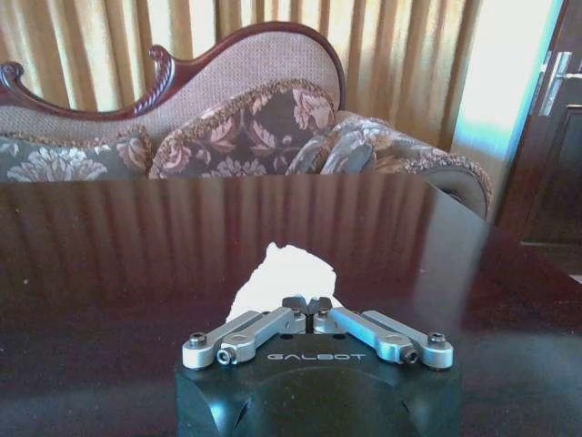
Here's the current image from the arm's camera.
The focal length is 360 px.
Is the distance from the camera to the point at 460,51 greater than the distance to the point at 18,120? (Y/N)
Y
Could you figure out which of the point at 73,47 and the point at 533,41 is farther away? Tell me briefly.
The point at 73,47 is farther.
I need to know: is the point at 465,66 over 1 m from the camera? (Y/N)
Y
